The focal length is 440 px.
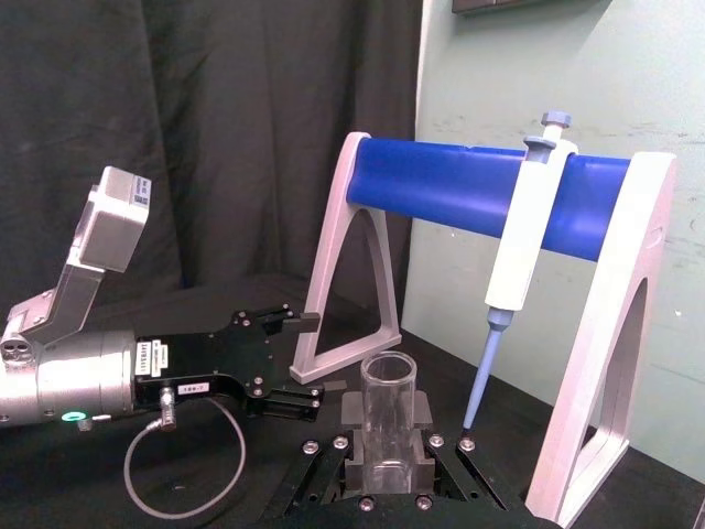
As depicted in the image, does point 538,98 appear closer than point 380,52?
Yes

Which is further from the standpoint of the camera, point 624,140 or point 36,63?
point 624,140

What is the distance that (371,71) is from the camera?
2.706 feet

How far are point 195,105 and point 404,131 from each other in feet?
1.34

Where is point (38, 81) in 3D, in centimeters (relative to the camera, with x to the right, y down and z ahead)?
(-40.4, -23.7, 55.4)

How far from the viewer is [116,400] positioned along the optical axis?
0.935 feet

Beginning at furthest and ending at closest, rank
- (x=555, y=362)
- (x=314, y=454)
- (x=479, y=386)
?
(x=555, y=362) → (x=479, y=386) → (x=314, y=454)

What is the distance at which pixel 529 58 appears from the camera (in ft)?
2.37

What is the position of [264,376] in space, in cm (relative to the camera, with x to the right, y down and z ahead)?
(-6.4, 8.3, 32.2)

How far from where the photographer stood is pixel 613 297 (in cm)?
27.3

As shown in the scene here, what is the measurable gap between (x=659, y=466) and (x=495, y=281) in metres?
0.26

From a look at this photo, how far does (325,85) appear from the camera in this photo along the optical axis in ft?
2.59

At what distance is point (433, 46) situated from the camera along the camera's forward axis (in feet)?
2.80

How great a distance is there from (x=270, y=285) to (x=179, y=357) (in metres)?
0.48

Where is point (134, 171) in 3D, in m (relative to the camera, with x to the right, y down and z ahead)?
(-0.329, -0.143, 0.655)

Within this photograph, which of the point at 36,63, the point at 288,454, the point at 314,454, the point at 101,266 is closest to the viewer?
the point at 314,454

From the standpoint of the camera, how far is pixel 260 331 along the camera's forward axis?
0.36 metres

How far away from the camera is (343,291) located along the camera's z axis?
961mm

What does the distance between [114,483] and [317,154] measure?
0.63m

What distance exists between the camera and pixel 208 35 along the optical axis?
0.67 meters

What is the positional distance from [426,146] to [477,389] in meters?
0.22

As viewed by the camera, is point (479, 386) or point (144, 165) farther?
point (144, 165)

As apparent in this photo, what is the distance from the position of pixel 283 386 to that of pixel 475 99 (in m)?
0.69
